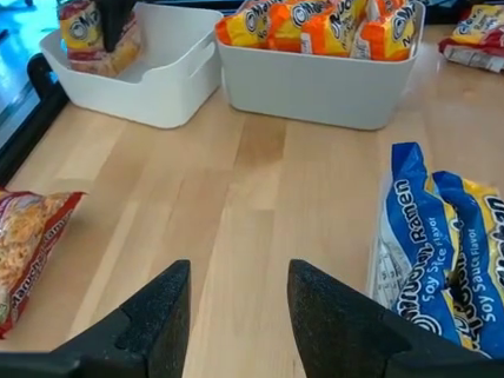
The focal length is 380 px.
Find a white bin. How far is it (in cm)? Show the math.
Position in the image: (310, 87)
Edges: (229, 100), (413, 61)
Apparent span = √((413 - 229)² + (100 - 61)²) = 188 px
Real span ≈ 18.7 cm
Depth = focal length × real span / apparent span = 380 × 18.7 / 188 = 37.8 cm
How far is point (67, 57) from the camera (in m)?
0.46
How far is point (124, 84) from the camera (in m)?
0.42
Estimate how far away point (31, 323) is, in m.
0.30
